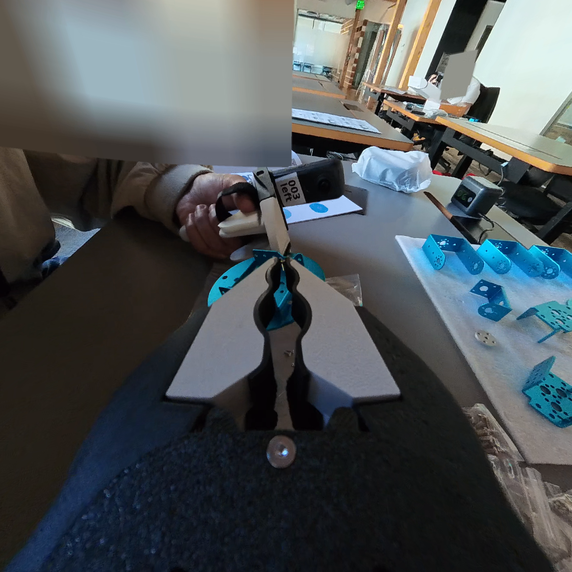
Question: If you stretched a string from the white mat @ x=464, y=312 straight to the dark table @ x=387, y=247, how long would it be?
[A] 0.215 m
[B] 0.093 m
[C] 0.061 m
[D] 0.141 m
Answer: D

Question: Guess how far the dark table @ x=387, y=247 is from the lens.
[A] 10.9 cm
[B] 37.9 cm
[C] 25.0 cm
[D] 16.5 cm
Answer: B

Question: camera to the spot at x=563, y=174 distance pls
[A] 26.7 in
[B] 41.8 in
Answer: B

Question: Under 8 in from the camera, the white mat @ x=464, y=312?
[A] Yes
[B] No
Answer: B

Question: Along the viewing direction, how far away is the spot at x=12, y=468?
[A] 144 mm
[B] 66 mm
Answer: A

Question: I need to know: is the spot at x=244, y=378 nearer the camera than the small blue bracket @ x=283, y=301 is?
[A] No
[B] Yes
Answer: B

